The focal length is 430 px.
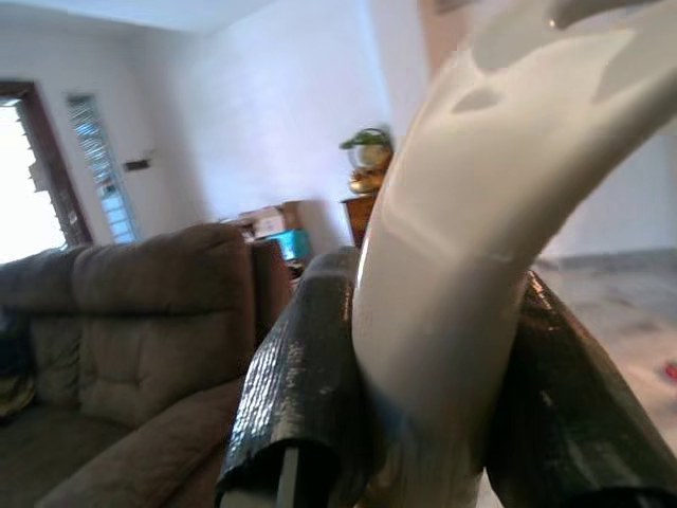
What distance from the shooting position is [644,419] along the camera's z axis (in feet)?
0.227

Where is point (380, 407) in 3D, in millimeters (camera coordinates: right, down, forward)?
(6, 22, 60)

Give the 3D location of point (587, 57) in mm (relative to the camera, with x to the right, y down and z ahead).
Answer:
(36, -28, 61)

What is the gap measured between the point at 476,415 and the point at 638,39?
0.185 ft

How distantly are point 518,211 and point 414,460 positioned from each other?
0.138 feet

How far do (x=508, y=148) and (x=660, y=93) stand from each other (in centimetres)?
2.0

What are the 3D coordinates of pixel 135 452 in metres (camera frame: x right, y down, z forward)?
(-0.418, 0.422, 0.885)

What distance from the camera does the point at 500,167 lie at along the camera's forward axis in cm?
6.9

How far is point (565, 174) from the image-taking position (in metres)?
0.067

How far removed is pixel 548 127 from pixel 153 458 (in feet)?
3.292

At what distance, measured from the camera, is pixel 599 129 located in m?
0.062

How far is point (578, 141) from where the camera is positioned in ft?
0.208

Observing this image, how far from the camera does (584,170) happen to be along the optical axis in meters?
0.067

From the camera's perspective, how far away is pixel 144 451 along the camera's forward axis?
88.4 centimetres

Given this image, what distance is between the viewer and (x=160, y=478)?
84.2 centimetres

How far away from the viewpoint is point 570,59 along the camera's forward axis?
0.205 feet
